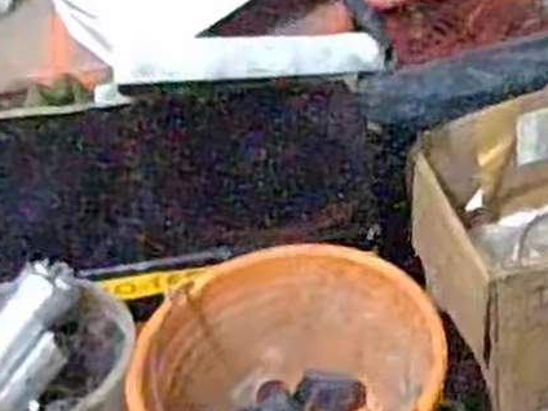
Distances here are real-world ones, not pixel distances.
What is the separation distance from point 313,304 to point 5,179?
29.4 cm

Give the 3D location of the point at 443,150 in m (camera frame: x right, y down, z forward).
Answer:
(0.162, -0.053, 0.968)

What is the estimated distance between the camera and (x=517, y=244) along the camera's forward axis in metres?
1.016

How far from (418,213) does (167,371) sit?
27.0cm

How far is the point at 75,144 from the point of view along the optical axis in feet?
3.063

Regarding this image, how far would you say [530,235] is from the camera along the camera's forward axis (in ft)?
3.350

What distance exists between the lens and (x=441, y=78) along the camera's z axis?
100.8 centimetres

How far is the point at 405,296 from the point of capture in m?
0.878

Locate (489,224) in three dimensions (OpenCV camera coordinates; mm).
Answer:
(221, 19, 1033)

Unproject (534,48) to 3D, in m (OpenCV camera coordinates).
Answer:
(0.260, -0.157, 1.008)

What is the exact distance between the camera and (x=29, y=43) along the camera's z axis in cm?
106.5

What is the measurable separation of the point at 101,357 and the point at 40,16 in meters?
0.365

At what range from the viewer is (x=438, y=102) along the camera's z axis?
1.014 m

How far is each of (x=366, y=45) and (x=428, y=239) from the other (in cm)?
21.4

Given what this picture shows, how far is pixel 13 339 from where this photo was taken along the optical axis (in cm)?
89.8

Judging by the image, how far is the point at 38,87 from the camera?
3.061 feet
